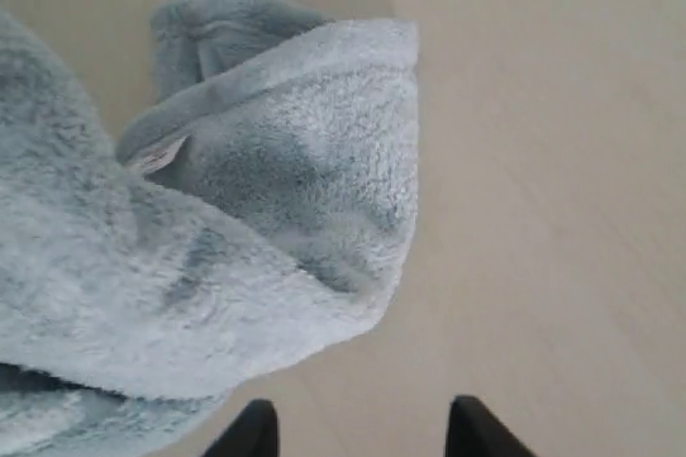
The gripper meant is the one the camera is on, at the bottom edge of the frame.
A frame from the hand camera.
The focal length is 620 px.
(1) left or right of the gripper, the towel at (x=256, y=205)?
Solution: left
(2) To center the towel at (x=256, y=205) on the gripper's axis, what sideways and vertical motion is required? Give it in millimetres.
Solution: 34 to the left, 23 up
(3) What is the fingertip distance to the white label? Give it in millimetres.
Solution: 138
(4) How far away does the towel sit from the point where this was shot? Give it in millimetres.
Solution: 203
